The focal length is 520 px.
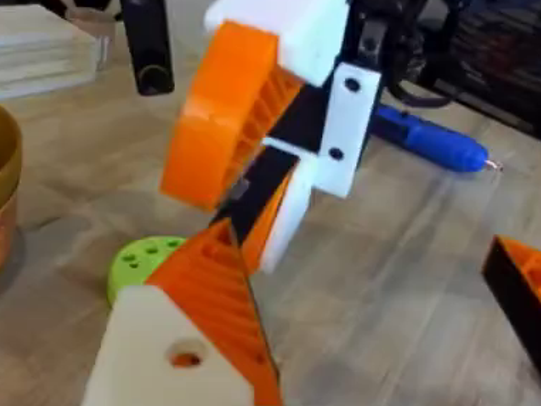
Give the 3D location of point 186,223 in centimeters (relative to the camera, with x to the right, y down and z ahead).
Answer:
(-7.3, 1.8, 44.7)

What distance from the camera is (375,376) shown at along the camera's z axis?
14.34 inches

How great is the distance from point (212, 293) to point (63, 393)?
0.212m

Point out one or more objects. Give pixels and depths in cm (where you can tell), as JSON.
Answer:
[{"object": "holder", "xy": [94, 26], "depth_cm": 62.1}, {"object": "lime-green disc", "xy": [141, 264]}]

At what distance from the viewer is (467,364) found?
0.401 meters

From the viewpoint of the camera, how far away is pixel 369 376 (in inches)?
14.29

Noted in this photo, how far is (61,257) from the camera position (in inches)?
14.73

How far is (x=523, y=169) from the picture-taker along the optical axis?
76.1cm

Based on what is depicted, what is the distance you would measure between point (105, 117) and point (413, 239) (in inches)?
13.79

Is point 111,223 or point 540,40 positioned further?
point 540,40

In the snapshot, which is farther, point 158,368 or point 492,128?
point 492,128

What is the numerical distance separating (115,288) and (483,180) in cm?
52.5

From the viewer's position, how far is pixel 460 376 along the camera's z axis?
38.8 centimetres

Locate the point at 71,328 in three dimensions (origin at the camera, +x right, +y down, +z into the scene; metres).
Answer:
(-0.128, 0.081, 0.325)

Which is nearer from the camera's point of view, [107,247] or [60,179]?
[107,247]

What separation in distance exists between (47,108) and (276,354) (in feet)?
1.207

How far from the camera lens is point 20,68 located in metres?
0.549

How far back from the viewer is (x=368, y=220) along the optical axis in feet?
1.748
